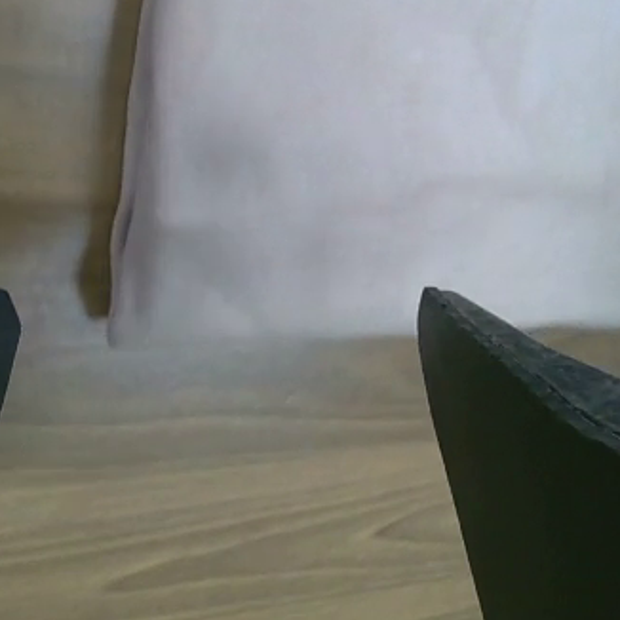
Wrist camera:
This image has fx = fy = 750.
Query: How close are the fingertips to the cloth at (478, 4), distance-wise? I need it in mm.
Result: 133
